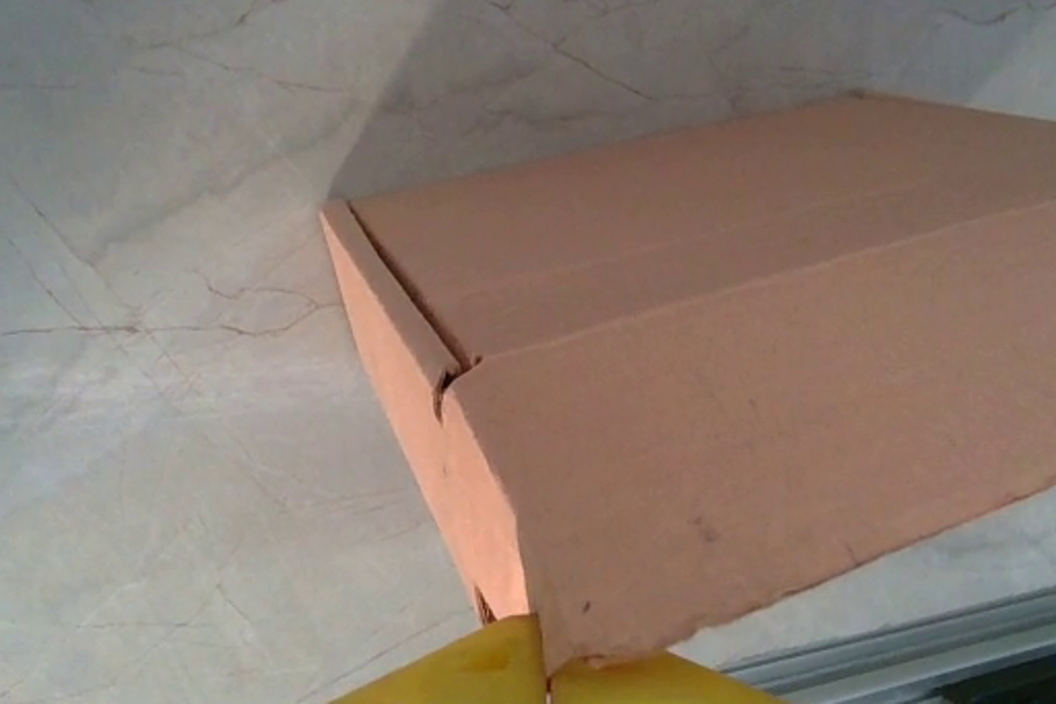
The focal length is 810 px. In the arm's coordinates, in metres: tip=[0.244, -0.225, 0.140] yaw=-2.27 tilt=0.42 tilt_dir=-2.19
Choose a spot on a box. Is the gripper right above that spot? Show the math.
Box: at (689, 372)
Spot straight below the gripper: (341, 315)
Gap right in the picture ≈ 0.025 m
Gap up in the picture ≈ 0.026 m, ignoring height (the point only appears below the landing spot because of the viewpoint)
Picture right, in the arm's axes = (cos(yaw), sin(yaw)) = (cos(-2.27), sin(-2.27)) = (-0.644, -0.765)
Picture up, in the arm's axes = (-sin(yaw), cos(yaw)) = (0.765, -0.644)
Move = gap right × picture right + gap up × picture up = 0.025 × (-0.644, -0.765) + 0.026 × (0.765, -0.644) = (0.004, -0.036) m
Target = tip + move = (0.244, -0.225) + (0.004, -0.036) = (0.248, -0.261) m
Length of the move = √(0.004² + (-0.036)²) = 0.036 m
Lined up (within 0.02 m)? 0.036 ≥ 0.02, so no
